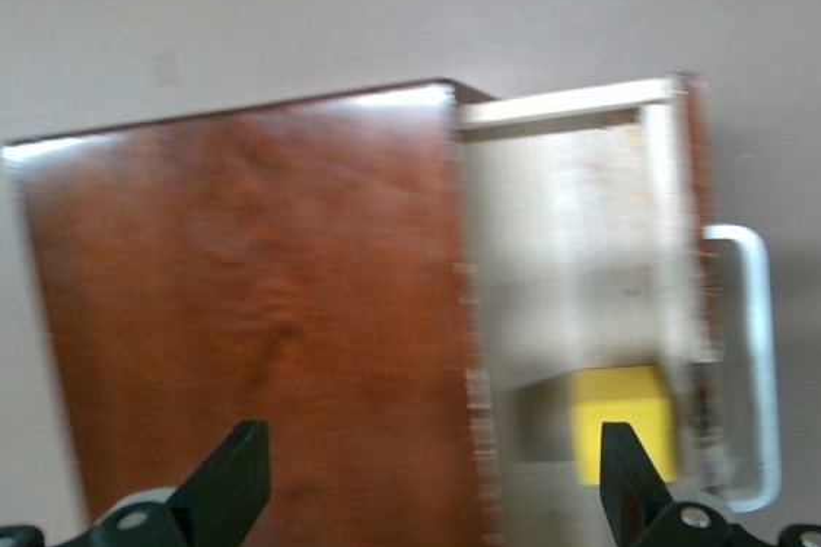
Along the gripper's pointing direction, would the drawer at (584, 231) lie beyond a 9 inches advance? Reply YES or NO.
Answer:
NO
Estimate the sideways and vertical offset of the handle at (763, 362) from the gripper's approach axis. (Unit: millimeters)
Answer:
right 241 millimeters, then down 73 millimeters
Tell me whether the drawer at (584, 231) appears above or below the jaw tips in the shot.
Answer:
above
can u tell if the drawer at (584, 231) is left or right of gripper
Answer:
right
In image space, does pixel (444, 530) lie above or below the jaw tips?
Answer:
below
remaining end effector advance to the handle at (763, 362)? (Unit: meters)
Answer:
approx. 0.276 meters
